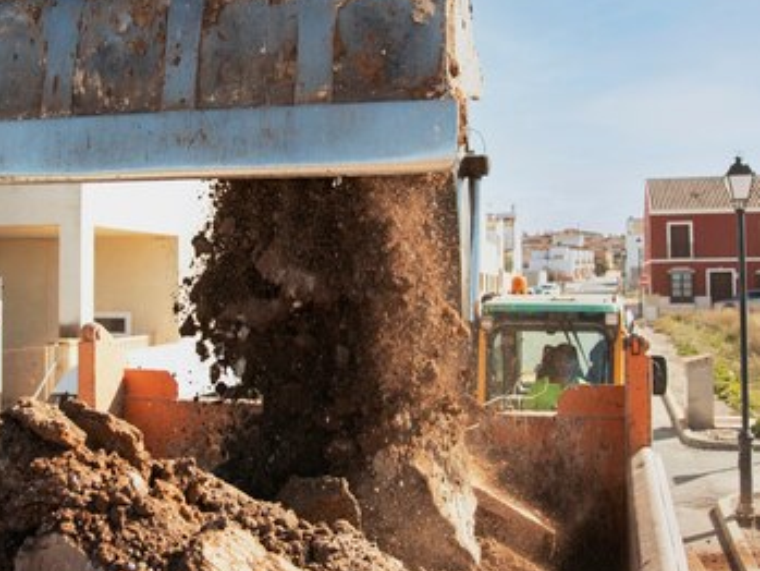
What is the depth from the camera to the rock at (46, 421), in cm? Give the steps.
Opposite edges: (19, 401), (81, 448)
Actual span across the view ≈ 25.8 cm
Span in the image = √((81 - 19)² + (448 - 401)²) = 78 px
Focal length ≈ 1060 px
Distance from the camera = focal length × actual span / span in the image = 1060 × 25.8 / 78 = 350.6 cm
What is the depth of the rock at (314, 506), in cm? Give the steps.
Opposite edges: (278, 495), (359, 504)
Actual span across the view ≈ 31.0 cm
Span in the image = √((359 - 278)² + (504 - 495)²) = 81 px
Distance from the camera = focal length × actual span / span in the image = 1060 × 31.0 / 81 = 405.7 cm
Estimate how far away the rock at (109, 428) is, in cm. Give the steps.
Opposite edges: (62, 410), (148, 452)
Actual span across the view ≈ 33.2 cm
Span in the image = √((148 - 62)² + (452 - 410)²) = 96 px
Distance from the camera = focal length × actual span / span in the image = 1060 × 33.2 / 96 = 366.6 cm
